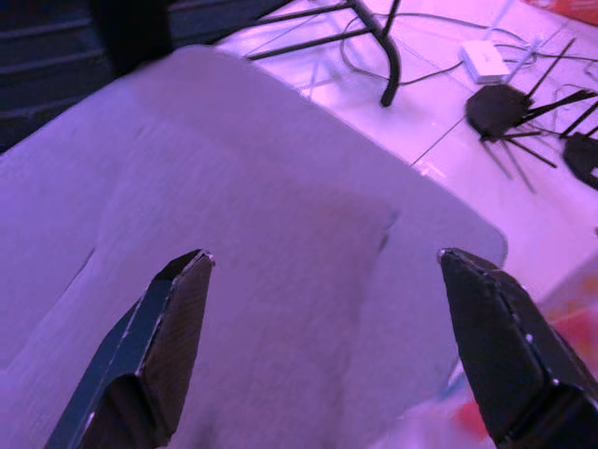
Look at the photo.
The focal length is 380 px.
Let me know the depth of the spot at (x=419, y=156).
940 millimeters

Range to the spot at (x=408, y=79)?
1061 millimeters

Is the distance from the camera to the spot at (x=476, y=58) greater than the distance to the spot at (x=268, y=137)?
Yes

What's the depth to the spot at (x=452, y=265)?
107 millimeters

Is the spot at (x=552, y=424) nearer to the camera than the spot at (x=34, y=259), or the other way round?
The spot at (x=552, y=424)

